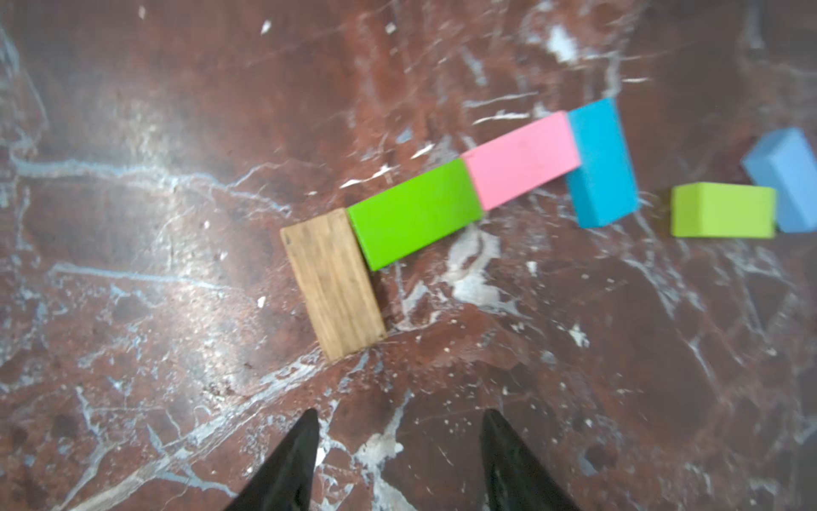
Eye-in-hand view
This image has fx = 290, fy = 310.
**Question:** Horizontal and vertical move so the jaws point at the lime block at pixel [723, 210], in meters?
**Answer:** Right 0.195 m; up 0.034 m.

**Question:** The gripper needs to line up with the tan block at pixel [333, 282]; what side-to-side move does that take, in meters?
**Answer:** Left 0.030 m.

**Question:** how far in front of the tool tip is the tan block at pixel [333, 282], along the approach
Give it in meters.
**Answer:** 0.046 m.

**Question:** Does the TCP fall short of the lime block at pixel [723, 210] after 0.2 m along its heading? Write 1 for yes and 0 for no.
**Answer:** 0

